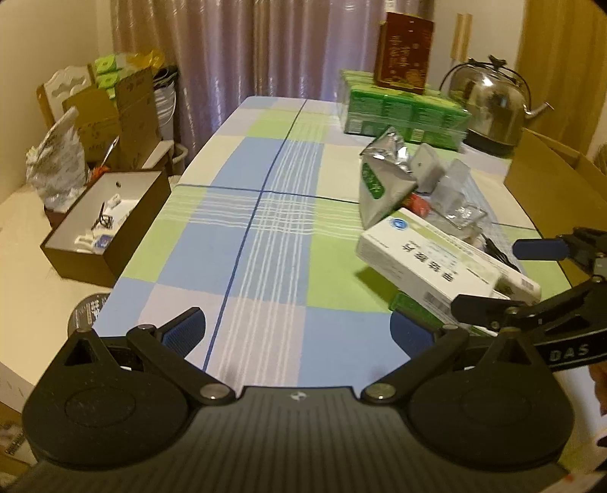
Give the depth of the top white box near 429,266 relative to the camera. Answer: 8.3 in
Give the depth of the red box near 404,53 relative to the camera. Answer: 17.5 in
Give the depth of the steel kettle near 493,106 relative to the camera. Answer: 19.8 in
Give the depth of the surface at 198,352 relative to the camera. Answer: 8.1 in
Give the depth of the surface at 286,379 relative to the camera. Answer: 7.7 in
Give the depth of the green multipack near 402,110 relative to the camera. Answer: 19.0 in
